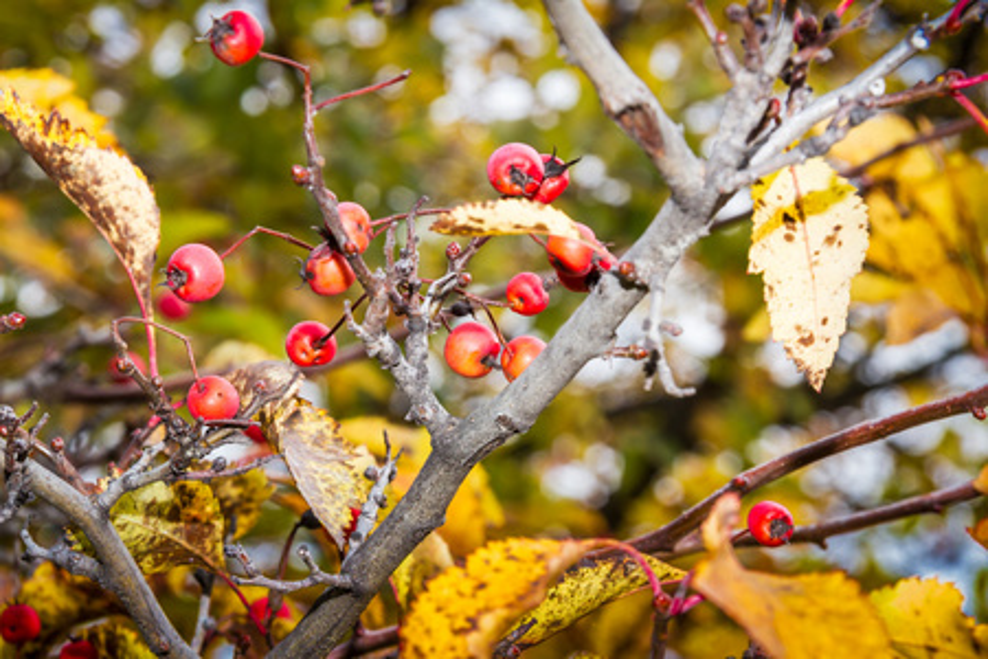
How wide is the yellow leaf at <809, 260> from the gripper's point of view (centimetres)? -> 2.0 cm
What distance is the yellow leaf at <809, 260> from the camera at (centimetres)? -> 19.5 cm
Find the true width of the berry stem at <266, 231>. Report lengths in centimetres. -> 0.1 cm
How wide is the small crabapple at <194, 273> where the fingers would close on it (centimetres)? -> 1.1 cm
